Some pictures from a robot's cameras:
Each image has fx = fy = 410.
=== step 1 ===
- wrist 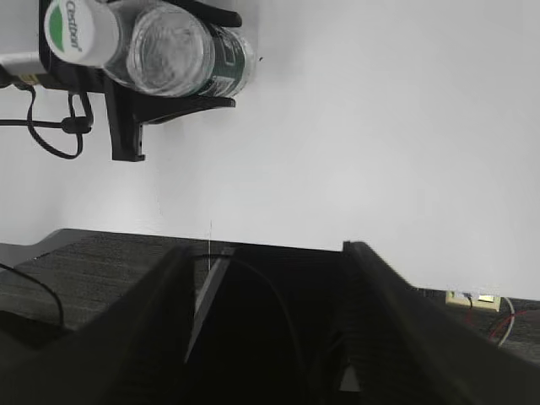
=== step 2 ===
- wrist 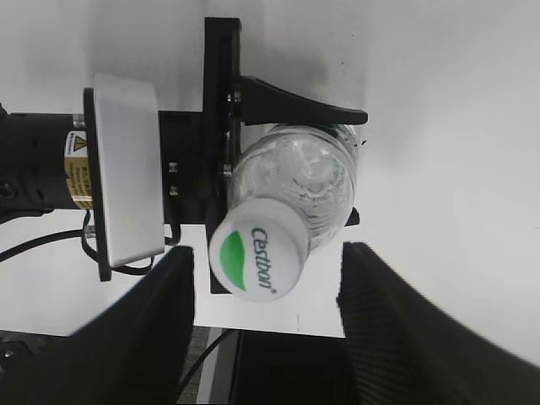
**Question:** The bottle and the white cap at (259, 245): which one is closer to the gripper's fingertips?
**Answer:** white cap

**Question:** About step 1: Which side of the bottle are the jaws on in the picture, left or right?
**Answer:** right

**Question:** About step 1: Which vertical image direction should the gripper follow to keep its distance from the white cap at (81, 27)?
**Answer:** down

